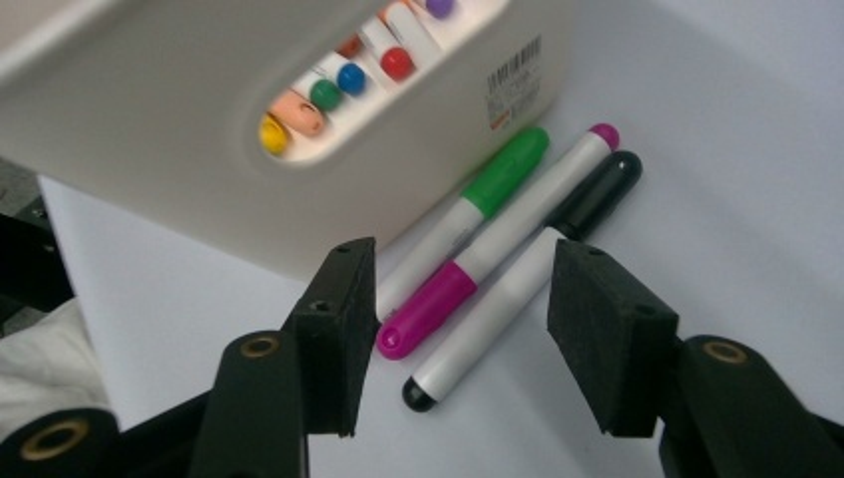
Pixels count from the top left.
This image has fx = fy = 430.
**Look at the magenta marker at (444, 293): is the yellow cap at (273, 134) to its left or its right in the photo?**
Left

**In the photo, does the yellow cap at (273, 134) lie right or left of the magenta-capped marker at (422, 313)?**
Left

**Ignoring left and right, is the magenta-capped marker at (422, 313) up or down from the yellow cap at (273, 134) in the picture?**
Down

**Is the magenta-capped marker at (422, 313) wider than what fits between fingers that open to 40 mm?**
No

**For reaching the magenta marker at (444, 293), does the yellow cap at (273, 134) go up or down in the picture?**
Down

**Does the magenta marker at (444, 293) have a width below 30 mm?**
Yes

